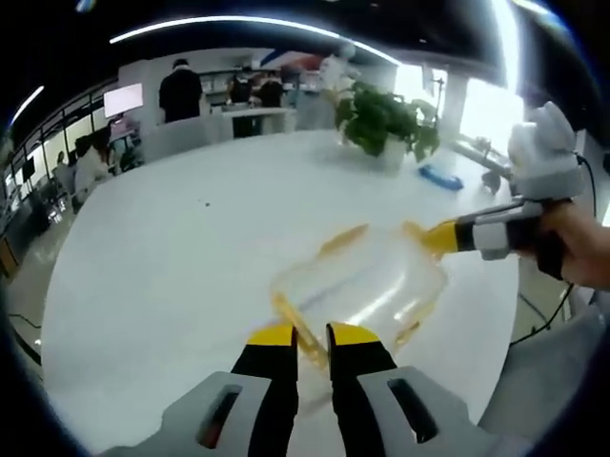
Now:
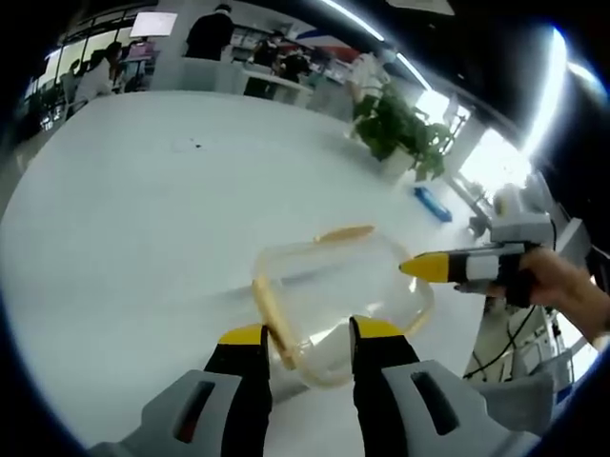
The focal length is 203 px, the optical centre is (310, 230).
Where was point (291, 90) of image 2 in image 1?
[276, 116]
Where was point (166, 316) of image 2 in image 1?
[221, 352]
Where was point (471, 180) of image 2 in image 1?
[474, 137]
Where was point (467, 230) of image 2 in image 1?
[484, 189]
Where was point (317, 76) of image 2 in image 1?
[295, 93]
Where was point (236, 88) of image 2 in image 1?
[224, 133]
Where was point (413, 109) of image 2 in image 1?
[388, 95]
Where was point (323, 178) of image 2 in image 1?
[327, 194]
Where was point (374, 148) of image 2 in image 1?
[365, 146]
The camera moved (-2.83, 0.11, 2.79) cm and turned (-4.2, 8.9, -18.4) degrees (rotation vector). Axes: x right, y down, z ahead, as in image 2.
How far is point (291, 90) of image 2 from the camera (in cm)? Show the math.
Match in image 1: (276, 116)
Lens distortion: too large to triangulate
Estimated depth ≈ 208.2 cm
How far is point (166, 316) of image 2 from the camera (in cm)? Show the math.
Match in image 1: (221, 352)
Lens distortion: too large to triangulate
Estimated depth ≈ 13.0 cm
